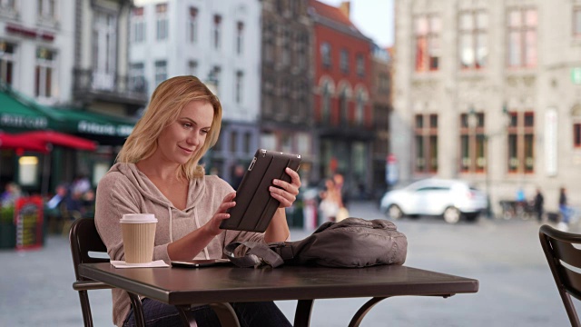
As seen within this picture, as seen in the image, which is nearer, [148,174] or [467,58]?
[148,174]

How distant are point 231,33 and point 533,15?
41.3 feet

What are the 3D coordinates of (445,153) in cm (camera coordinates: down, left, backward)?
(-34, -555, -3281)

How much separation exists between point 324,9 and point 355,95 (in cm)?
500

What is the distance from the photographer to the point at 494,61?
32.4m

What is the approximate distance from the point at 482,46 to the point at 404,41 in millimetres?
2818

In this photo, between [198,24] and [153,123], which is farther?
[198,24]

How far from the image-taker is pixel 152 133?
9.21 ft

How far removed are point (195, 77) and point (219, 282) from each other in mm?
927

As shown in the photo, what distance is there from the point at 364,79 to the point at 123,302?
159 ft

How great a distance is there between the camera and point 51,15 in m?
23.4

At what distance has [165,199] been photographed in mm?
2822

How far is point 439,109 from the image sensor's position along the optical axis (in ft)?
108

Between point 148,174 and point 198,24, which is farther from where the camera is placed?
point 198,24

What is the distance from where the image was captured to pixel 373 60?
52000 mm

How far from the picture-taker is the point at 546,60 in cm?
3167

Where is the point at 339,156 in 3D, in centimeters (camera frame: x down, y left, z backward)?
(-35, -254, -4703)

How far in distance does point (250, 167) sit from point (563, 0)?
3091 cm

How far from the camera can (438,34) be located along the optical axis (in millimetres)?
33281

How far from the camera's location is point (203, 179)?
2.99 m

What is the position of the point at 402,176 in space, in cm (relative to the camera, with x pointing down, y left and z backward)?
(48, -411, -3350)
